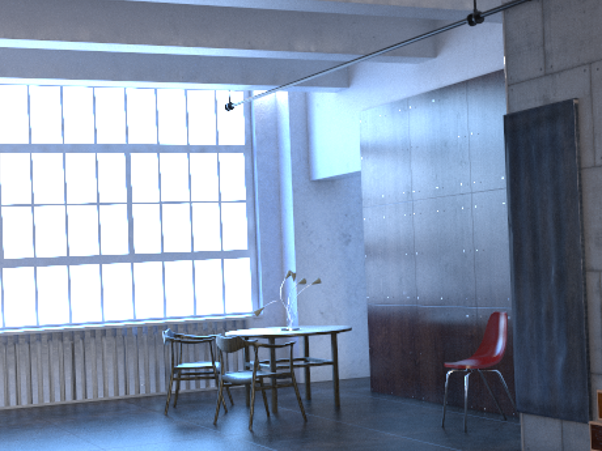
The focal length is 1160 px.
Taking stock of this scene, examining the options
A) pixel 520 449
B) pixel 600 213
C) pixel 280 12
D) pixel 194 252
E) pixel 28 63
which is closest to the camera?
pixel 600 213

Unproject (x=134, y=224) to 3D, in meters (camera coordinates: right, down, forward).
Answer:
(-2.00, -0.01, 14.01)

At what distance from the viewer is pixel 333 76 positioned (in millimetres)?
13277

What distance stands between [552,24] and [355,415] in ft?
14.9

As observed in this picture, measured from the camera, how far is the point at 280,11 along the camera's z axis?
1089cm

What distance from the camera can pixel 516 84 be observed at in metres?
8.49

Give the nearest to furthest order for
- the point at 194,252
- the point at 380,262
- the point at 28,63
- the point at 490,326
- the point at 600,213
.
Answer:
the point at 600,213 → the point at 490,326 → the point at 28,63 → the point at 380,262 → the point at 194,252

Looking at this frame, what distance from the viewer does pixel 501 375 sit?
34.7ft

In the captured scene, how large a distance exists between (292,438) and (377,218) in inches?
144

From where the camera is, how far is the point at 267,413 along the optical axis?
1124 centimetres

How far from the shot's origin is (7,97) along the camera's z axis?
13492 mm

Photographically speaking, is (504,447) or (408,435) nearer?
(504,447)

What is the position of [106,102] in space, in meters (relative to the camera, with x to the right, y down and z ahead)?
(-2.31, -1.46, 13.95)

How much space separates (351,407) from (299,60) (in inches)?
158

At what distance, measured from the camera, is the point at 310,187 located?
1443cm

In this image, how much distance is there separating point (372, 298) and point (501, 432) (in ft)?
11.8

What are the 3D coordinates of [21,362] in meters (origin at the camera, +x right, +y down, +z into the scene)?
(-3.11, 1.54, 13.06)

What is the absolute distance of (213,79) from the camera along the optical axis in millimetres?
12686

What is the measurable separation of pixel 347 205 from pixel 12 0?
584 centimetres

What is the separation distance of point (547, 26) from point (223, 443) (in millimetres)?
4276

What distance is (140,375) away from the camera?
13604 millimetres

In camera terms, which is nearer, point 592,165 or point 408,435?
point 592,165
